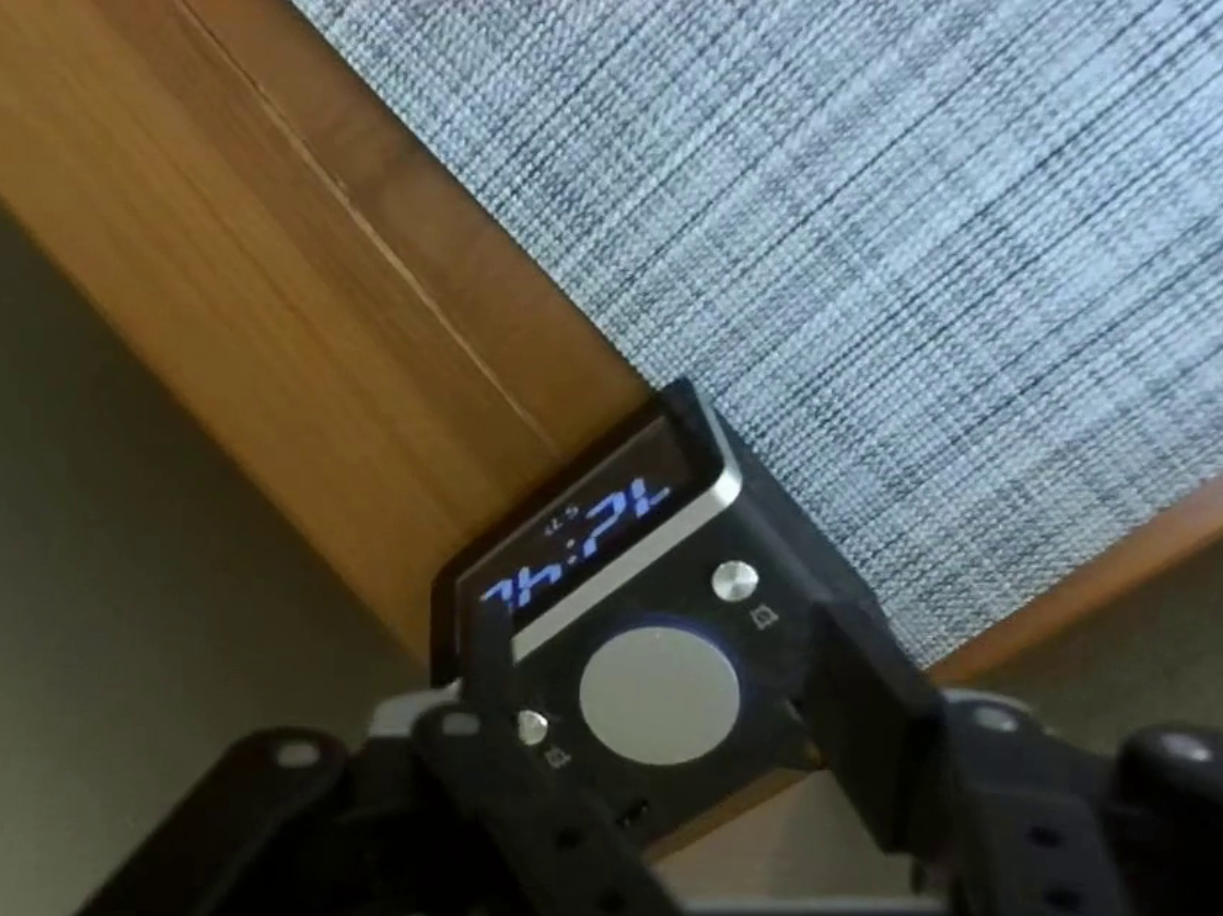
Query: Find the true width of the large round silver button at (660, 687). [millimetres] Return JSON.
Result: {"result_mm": 38}
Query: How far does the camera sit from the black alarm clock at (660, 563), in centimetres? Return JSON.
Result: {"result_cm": 25.4}
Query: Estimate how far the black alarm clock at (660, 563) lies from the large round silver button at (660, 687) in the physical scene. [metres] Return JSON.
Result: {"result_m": 0.031}
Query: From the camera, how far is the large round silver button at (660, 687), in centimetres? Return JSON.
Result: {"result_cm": 26.0}
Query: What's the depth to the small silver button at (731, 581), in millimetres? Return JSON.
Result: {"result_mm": 251}
